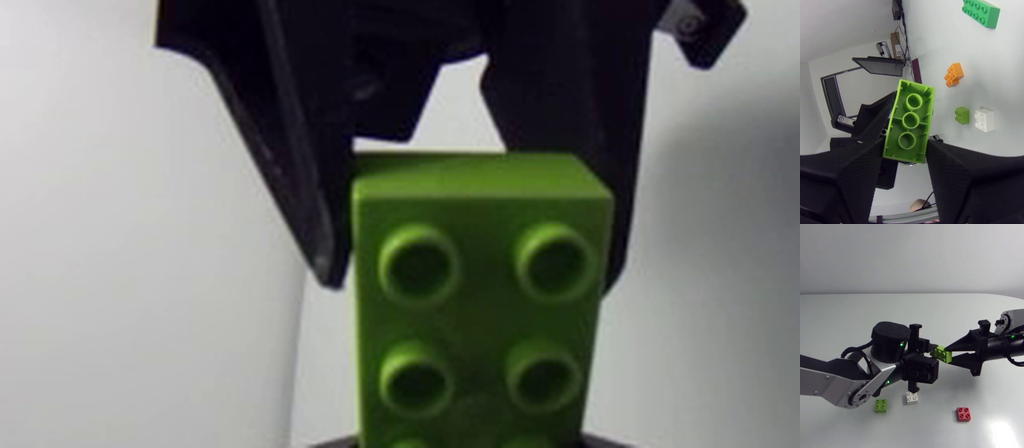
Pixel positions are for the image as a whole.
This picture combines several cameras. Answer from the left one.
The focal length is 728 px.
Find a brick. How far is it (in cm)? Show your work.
Location: (481, 382)
Edges: (357, 365), (587, 365)
Size in pixels = 587 − 357 = 230 px
Physical size ≈ 3.1 cm
Distance = focal length × physical size / size in pixels = 728 × 3.1 / 230 = 9.8 cm
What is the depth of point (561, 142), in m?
0.137
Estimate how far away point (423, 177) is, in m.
0.096
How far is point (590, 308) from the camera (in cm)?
9.5
